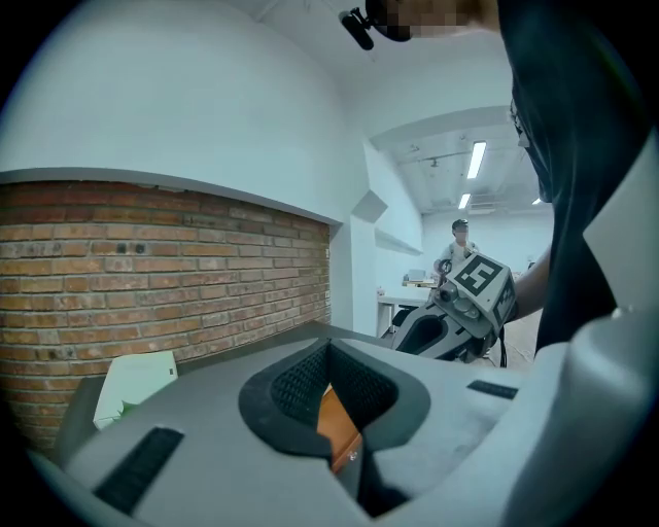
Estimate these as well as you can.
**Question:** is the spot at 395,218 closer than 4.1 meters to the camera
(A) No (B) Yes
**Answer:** B

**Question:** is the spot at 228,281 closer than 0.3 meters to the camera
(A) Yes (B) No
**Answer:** B

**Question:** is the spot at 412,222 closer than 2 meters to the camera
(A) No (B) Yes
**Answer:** A

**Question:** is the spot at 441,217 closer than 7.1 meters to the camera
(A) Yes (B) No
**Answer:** A

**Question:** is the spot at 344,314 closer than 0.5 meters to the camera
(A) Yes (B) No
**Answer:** B

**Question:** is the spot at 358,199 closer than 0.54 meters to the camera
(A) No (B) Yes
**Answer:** A

